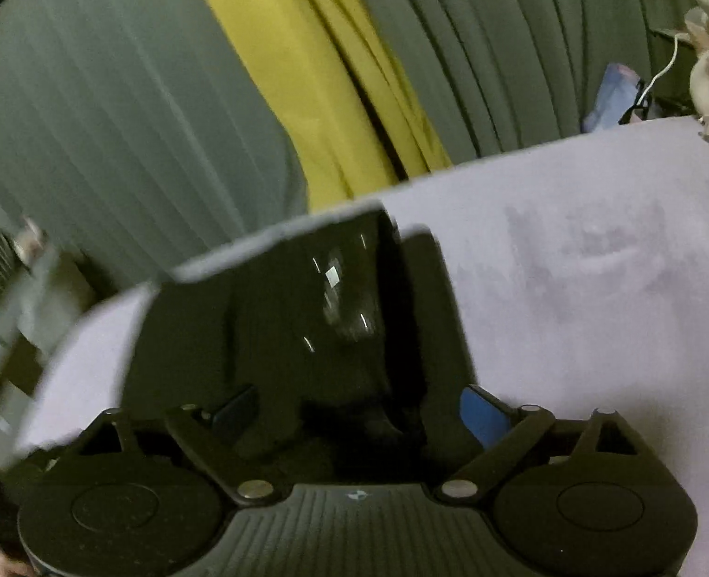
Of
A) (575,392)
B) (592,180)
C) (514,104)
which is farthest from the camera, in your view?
(514,104)

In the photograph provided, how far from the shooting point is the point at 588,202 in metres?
0.26

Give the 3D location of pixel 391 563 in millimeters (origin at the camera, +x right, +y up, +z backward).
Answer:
(5, -39, -38)

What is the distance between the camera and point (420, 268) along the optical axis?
288mm

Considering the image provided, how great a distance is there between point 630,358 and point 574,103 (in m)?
1.05

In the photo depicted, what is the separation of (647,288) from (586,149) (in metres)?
0.23

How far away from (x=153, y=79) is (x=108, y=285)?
1.16m

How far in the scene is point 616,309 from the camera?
18.4 cm

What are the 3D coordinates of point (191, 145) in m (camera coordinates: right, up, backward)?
(-0.524, 0.469, -0.963)

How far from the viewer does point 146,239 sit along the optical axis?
126.4 centimetres

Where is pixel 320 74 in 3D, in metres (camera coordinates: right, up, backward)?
(-0.091, 0.563, -0.779)

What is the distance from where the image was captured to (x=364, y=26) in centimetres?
73.9

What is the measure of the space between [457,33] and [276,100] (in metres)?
0.54

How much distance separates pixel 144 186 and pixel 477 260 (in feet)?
4.14

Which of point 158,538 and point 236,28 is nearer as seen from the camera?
point 158,538

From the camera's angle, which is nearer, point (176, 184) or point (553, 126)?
point (553, 126)

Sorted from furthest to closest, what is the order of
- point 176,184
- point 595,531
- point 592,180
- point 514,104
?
1. point 176,184
2. point 514,104
3. point 592,180
4. point 595,531

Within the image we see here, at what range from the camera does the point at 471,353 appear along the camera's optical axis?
0.22 meters

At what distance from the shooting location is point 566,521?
0.04 metres

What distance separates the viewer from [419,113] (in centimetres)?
90.9

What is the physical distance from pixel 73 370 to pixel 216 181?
0.76 metres

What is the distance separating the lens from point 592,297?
7.81 inches
